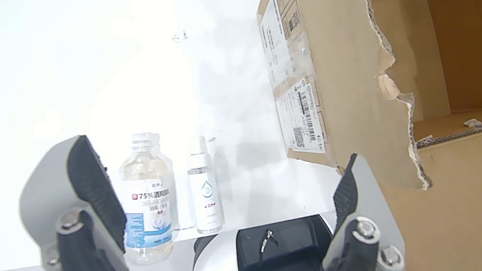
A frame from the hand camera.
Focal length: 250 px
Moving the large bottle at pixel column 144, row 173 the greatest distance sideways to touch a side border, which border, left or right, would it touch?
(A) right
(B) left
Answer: (A) right
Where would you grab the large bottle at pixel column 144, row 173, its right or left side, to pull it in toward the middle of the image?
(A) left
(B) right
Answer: (B) right
